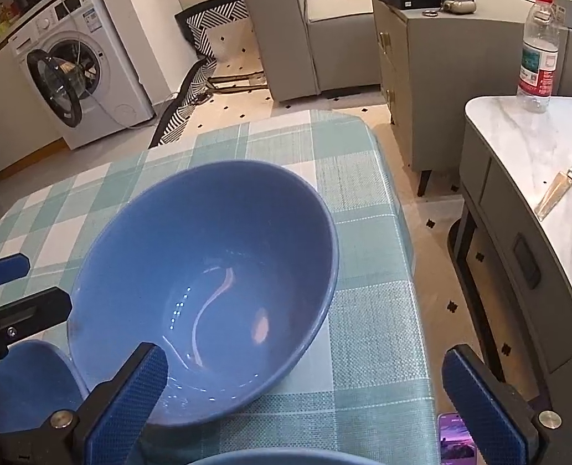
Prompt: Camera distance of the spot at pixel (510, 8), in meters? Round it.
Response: 0.49 meters

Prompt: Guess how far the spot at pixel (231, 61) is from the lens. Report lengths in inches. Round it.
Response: 72 inches

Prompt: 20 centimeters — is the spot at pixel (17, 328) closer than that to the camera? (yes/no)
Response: yes

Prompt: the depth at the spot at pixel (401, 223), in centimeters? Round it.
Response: 27 centimeters

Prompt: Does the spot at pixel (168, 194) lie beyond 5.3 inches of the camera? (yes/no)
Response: yes

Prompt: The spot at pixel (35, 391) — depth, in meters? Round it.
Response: 0.18 meters

